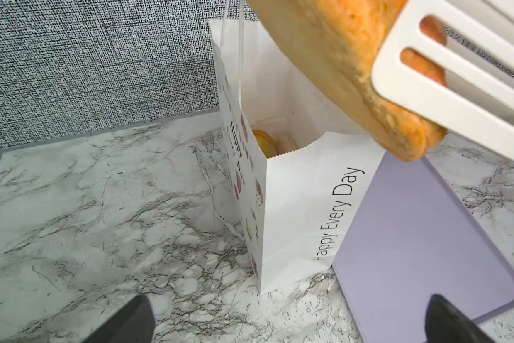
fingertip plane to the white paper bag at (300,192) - 14.4 cm
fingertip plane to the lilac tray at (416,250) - 26.7 cm
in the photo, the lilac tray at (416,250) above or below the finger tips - above
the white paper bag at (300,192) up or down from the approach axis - down
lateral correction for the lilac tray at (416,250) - right
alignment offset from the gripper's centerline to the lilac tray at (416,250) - right by 21.1 cm, then down by 24.2 cm
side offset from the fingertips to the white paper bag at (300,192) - right by 1.5 cm
